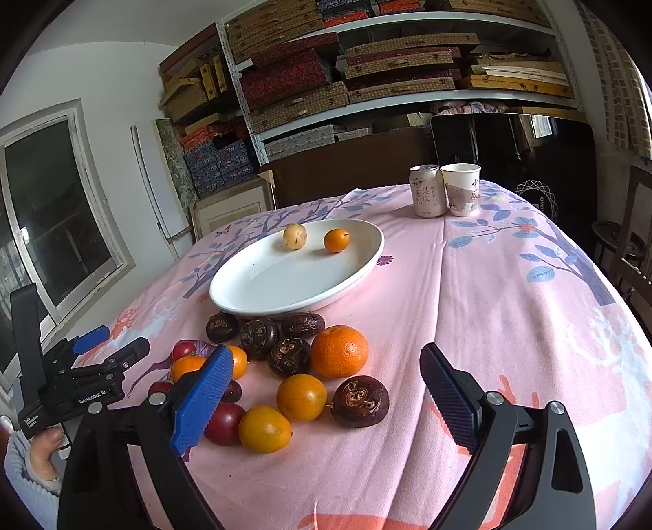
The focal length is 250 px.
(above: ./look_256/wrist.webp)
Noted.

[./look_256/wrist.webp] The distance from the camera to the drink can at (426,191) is 39.6 cm.
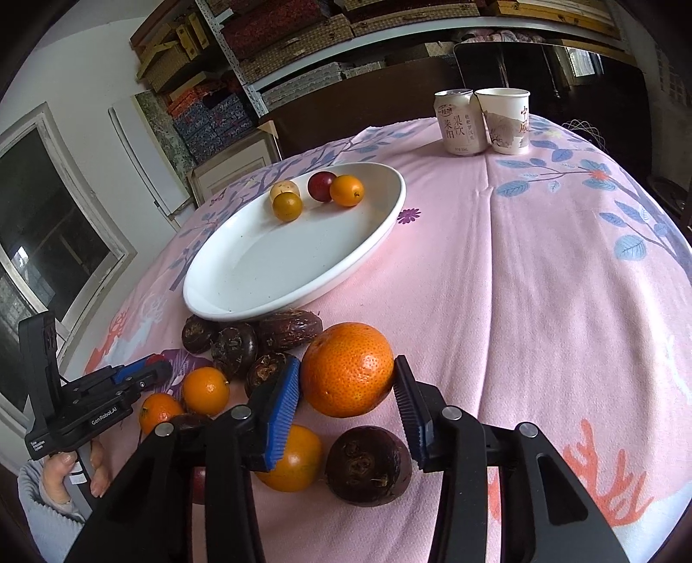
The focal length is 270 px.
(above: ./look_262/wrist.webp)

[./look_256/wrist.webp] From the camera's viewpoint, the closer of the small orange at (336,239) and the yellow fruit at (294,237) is the small orange.
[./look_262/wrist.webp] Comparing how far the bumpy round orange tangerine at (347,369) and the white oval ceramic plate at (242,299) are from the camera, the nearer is the bumpy round orange tangerine.
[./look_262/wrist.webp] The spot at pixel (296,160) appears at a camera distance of 53.0 cm.
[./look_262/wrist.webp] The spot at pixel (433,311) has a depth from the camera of 16.7 cm.
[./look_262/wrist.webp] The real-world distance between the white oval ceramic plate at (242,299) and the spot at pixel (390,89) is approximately 106.3 cm.
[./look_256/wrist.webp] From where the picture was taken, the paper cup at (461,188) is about 35.5 cm away.
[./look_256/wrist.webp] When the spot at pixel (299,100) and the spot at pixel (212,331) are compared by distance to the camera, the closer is the spot at pixel (212,331).
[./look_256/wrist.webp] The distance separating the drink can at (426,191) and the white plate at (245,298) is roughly 34.4 cm.
